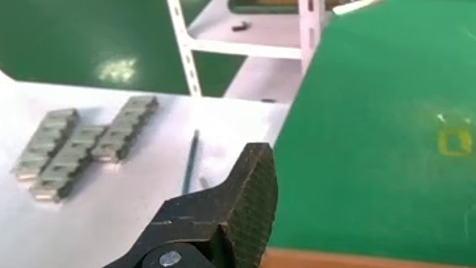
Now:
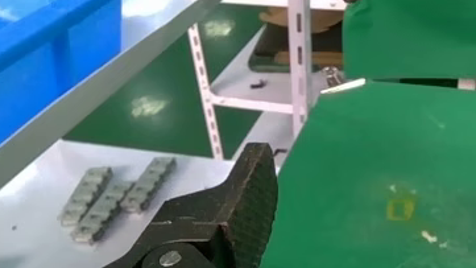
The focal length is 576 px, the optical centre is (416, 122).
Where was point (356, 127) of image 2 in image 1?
[383, 48]
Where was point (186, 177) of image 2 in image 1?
[171, 119]
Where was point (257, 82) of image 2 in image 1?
[240, 24]
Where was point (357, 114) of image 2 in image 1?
[382, 34]
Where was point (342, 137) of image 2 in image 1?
[367, 60]
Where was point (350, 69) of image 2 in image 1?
hidden
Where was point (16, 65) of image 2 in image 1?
out of view
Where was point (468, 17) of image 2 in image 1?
out of view
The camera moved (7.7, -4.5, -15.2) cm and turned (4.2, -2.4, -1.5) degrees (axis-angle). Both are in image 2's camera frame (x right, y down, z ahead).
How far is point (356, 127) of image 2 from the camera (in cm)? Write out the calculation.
Match in image 1: (383, 48)
Lens distortion: small
With the camera's turn undone = (383, 48) rotated by (-4.2, 2.4, 1.5) degrees = (409, 90)
Shift in x = 409 - 356 = 53 px
Pixels from centre = 409 - 416 = -7 px
Depth = (focal length * move right - pixels from centre * move ahead) / shift = (576 * 7.7 - (-7) * (-15.2)) / 53 = (4435.2 - 106.4) / 53 = 4328.8 / 53 = 81.7 cm
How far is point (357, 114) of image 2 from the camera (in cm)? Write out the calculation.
Match in image 1: (382, 34)
Lens distortion: small
With the camera's turn undone = (382, 34) rotated by (-4.2, 2.4, 1.5) degrees = (408, 76)
Shift in x = 408 - 357 = 51 px
Pixels from centre = 408 - 416 = -8 px
Depth = (focal length * move right - pixels from centre * move ahead) / shift = (576 * 7.7 - (-8) * (-15.2)) / 51 = (4435.2 - 121.6) / 51 = 4313.6 / 51 = 84.6 cm
